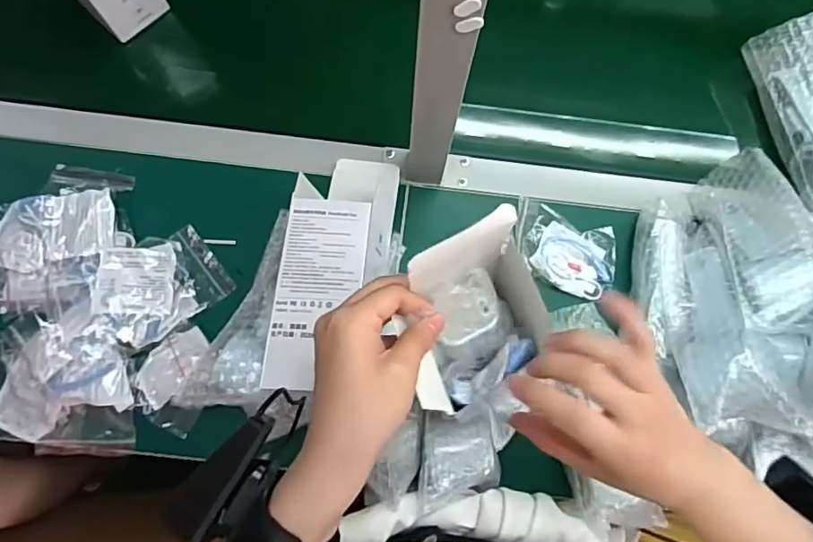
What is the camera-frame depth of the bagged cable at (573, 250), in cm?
59.3
